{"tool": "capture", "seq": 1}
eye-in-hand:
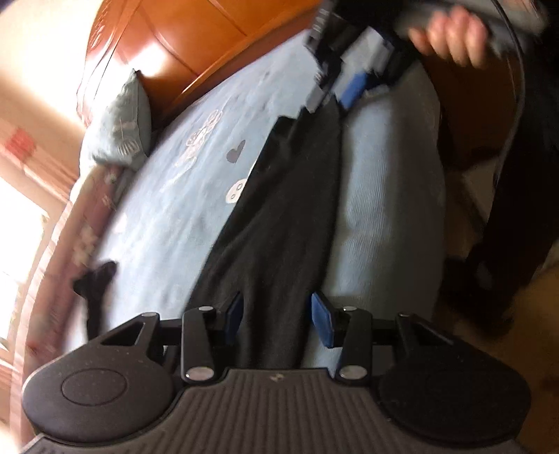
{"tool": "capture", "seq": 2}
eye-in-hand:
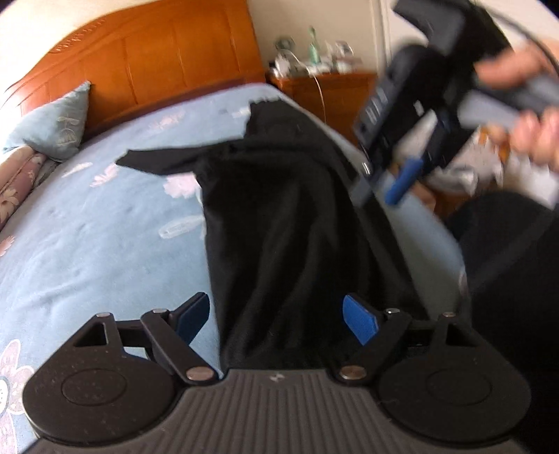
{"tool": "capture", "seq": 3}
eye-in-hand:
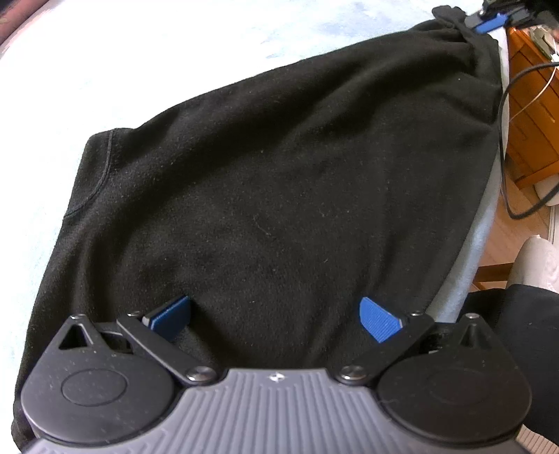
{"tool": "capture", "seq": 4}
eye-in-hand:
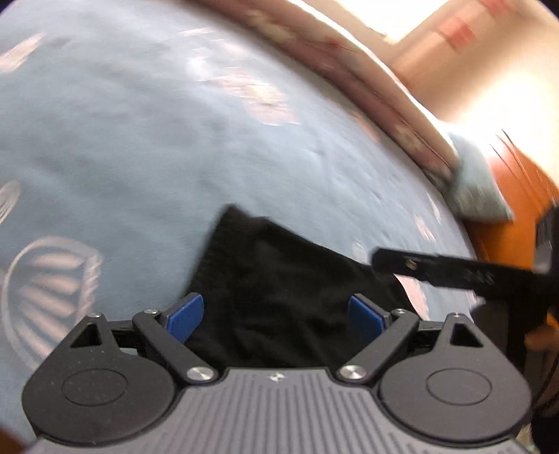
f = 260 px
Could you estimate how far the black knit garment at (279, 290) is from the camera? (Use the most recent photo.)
9.6 inches

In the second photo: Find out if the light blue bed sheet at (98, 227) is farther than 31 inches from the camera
No

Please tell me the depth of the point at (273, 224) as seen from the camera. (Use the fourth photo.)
10.9 inches

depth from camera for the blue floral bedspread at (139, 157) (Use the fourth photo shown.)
9.1 inches

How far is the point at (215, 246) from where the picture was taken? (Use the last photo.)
9.1 inches

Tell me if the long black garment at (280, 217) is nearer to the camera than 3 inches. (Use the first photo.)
No

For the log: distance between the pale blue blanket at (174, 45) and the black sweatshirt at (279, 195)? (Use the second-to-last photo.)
7.0 inches

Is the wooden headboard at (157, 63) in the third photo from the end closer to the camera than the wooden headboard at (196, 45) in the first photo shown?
No

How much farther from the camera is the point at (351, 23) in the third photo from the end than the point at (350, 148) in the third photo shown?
37.9 inches

